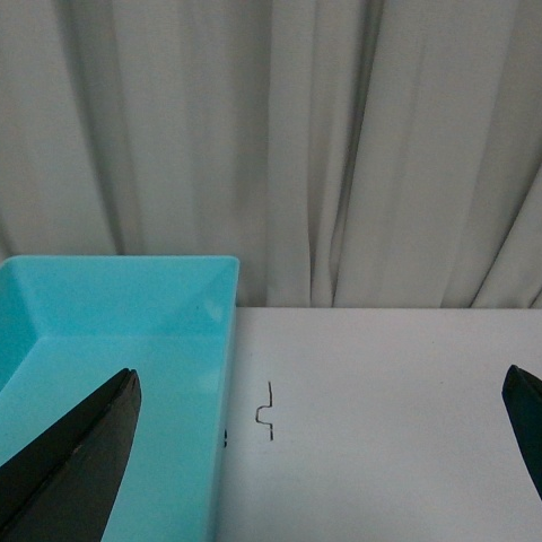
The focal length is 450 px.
Report fingertip-to-turquoise bin @ (71, 373) range. -> Roughly 42.9 cm
